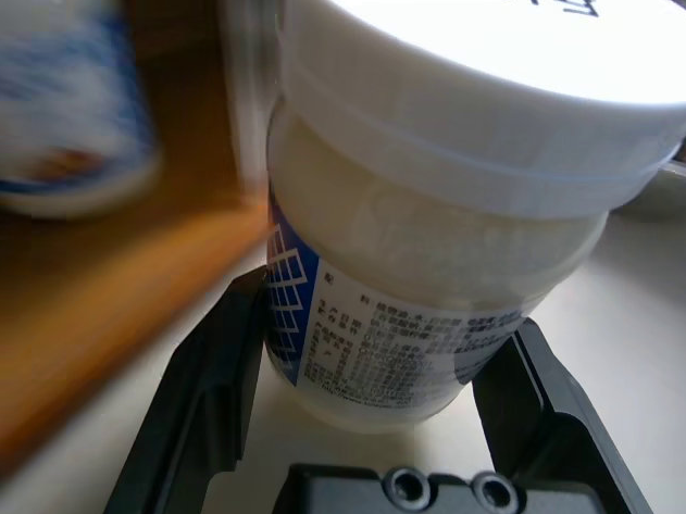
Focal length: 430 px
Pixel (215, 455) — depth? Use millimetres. Around 76 millimetres.
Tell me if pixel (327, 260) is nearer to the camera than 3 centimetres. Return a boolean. false
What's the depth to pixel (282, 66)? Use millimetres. I'd say 60 millimetres.
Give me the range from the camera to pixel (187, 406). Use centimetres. It's roughly 6.7 centimetres from the lens.
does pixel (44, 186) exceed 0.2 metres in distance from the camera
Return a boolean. false
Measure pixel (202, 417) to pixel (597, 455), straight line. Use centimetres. It's about 6.3 centimetres.
